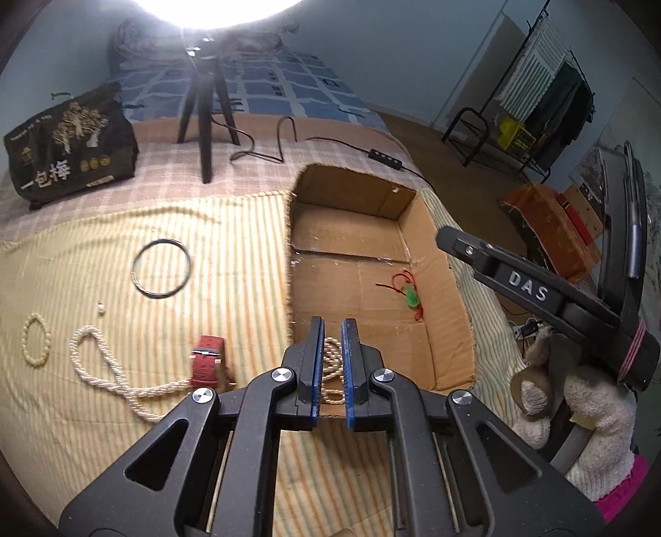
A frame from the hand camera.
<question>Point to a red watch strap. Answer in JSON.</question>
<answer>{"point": [206, 363]}</answer>
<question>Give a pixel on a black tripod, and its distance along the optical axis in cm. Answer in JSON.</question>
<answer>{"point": [204, 124], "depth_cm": 28}</answer>
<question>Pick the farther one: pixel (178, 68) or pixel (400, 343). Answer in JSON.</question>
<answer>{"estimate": "pixel (178, 68)"}</answer>
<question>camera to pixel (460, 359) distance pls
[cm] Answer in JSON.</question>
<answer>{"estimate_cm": 22}</answer>
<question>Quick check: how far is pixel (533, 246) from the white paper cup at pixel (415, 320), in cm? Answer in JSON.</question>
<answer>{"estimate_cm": null}</answer>
